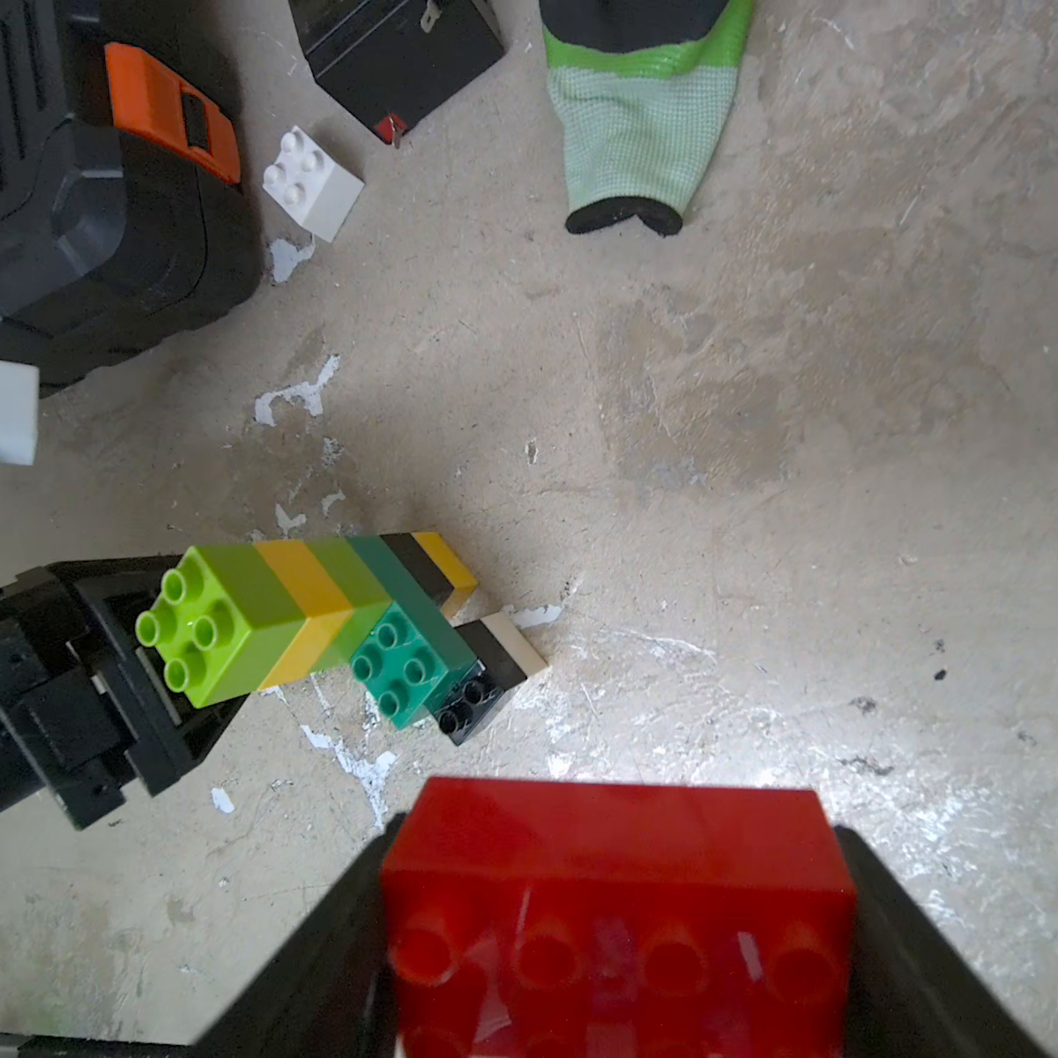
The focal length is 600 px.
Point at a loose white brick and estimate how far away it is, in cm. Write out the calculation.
Pixel: (312, 184)
Edge pixels: (285, 214), (333, 158)
Span in the image = √((333 − 285)² + (214 − 158)²) = 74 px
Real span ≈ 3.3 cm
Distance from the camera = focal length × real span / span in the image = 600 × 3.3 / 74 = 26.8 cm
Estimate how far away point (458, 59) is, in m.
0.254
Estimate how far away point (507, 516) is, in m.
0.266
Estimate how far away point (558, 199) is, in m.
0.255
